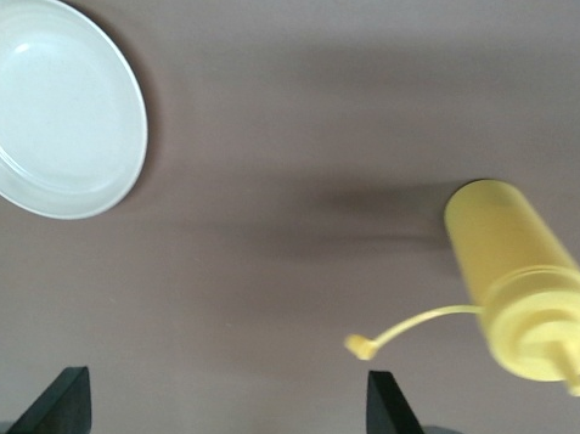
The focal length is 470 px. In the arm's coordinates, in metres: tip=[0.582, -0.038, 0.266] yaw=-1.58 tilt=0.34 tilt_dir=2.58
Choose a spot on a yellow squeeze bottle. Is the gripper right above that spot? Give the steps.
Yellow squeeze bottle: pixel (548, 327)
Spot straight below the gripper: (305, 158)
Offset right in the image: about 0.142 m
Offset up in the image: about -0.033 m
Image right, in the arm's axes = (cos(yaw), sin(yaw)) = (cos(-1.58), sin(-1.58)) = (-0.009, -1.000)
Image up, in the arm's axes = (-sin(yaw), cos(yaw)) = (1.000, -0.009)
Move = offset right * image right + offset up * image up = 0.142 * (-0.009, -1.000) + (-0.033) * (1.000, -0.009) = (-0.034, -0.142) m
Goal = tip + move = (0.582, -0.038) + (-0.034, -0.142) = (0.548, -0.180) m
Length of the move = sqrt((-0.034)^2 + (-0.142)^2) = 0.146 m
Lined up (within 0.02 m)? 0.146 >= 0.02, so no
